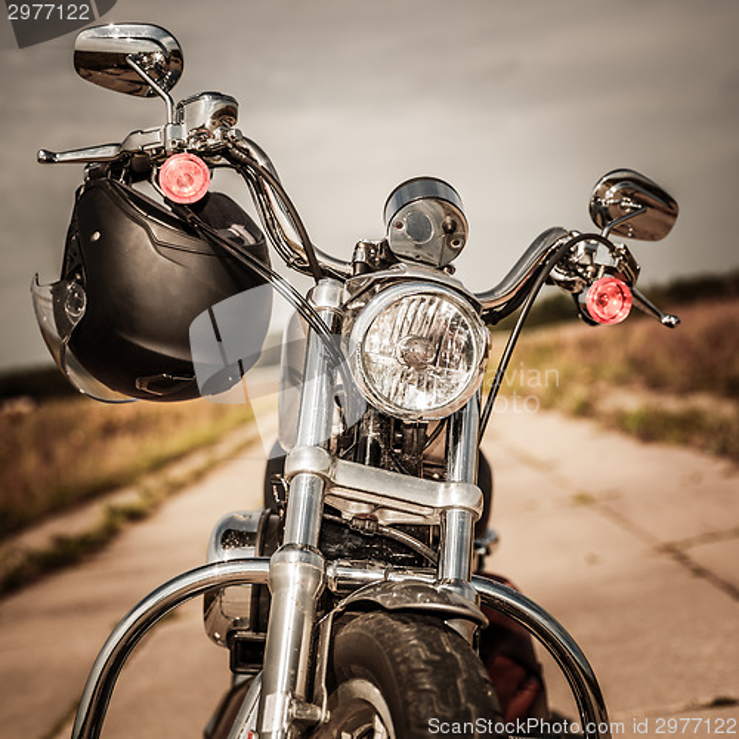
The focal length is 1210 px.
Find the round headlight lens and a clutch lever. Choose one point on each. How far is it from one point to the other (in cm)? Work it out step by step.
Round headlight lens: at (419, 351), depth ~ 139.5 cm
Clutch lever: at (116, 150), depth ~ 158.6 cm
Gap across the image ~ 47.3 cm
Depth gap = 158.6 - 139.5 = 19.1 cm
Distance = sqrt(gap across the image**2 + depth gap**2) = sqrt(47.3**2 + 19.1**2) = 51.0 cm
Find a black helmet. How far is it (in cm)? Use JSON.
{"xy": [142, 294], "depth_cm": 157.7}
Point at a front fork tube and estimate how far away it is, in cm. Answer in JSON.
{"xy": [460, 516], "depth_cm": 140.0}
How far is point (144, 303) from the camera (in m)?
1.578
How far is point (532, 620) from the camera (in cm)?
143.3
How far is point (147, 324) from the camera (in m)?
1.584
